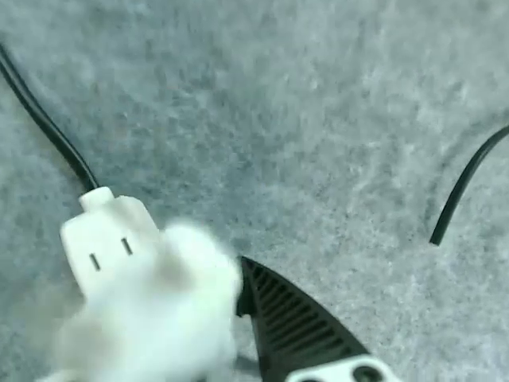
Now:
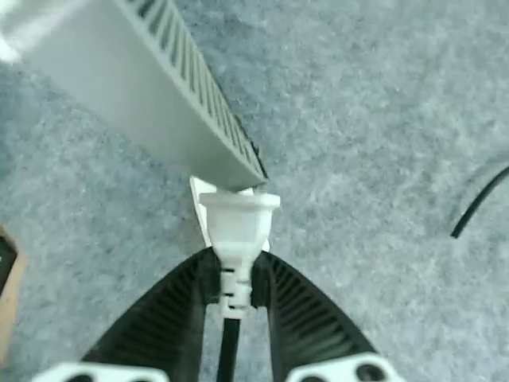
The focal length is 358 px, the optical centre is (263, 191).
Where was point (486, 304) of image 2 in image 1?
[492, 321]
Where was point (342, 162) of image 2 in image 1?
[274, 170]
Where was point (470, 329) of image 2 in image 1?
[476, 358]
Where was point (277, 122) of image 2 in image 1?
[180, 132]
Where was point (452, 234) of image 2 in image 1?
[432, 238]
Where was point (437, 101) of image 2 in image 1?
[384, 69]
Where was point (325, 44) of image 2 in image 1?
[227, 22]
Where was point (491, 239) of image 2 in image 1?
[483, 235]
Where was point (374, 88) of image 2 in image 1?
[299, 67]
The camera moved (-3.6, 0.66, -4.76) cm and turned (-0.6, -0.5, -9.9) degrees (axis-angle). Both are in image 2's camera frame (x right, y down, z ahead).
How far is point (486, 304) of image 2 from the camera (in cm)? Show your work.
Match in image 1: (492, 321)
Lens distortion: small
Without the rotation = (492, 321) rotated by (0.6, 0.5, 9.9) degrees = (470, 355)
Parallax in y = 355 - 304 = 51 px
Pixels from centre = 355 - 191 = 164 px
Depth = (focal length * move down - pixels from centre * move ahead) / parallax = (358 * 0.66 - 164 * (-4.76)) / 51 = (236.28 - (-780.64)) / 51 = 1016.92 / 51 = 19.9 cm
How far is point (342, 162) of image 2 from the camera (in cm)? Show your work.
Match in image 1: (274, 170)
Lens distortion: small
Without the rotation = (274, 170) rotated by (0.6, 0.5, 9.9) degrees = (281, 169)
Parallax in x = 281 - 342 = -61 px
Pixels from centre = 281 - 263 = 18 px
Depth = (focal length * move right - pixels from centre * move ahead) / parallax = (358 * (-3.6) - 18 * (-4.76)) / (-61) = (-1288.8 - (-85.68)) / (-61) = -1203.12 / (-61) = 19.7 cm
